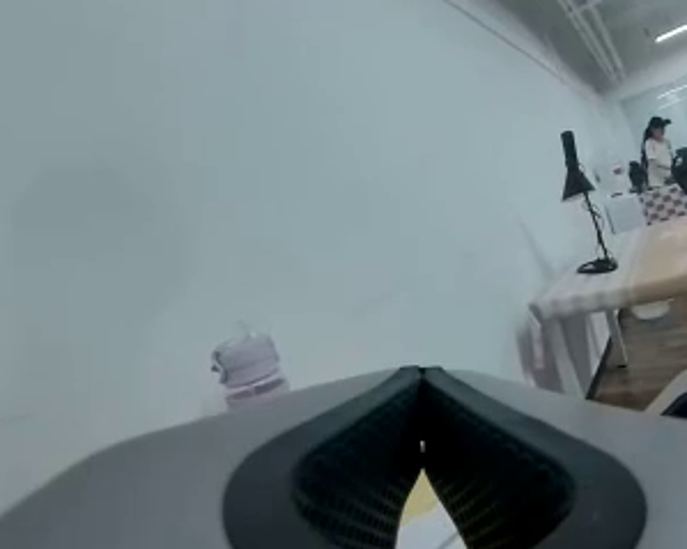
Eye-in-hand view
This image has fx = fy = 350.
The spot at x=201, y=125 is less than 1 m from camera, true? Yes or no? yes
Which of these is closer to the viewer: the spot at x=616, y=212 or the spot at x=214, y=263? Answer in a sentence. Comparing the spot at x=616, y=212 and the spot at x=214, y=263, the smaller distance from the camera belongs to the spot at x=214, y=263.
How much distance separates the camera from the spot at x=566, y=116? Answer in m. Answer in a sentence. The spot at x=566, y=116 lies at roughly 2.37 m from the camera.
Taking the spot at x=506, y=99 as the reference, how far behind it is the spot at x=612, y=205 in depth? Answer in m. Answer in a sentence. Behind the spot at x=506, y=99, at a greater camera distance, sits the spot at x=612, y=205, by 0.80 m.
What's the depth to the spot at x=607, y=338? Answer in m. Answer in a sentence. The spot at x=607, y=338 is at a depth of 1.92 m.
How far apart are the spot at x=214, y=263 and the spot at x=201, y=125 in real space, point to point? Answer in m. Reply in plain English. Straight-line distance, the spot at x=214, y=263 to the spot at x=201, y=125: 0.26 m.
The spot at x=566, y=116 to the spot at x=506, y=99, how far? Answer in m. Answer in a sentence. A string stretched from the spot at x=566, y=116 to the spot at x=506, y=99 would measure 1.41 m.
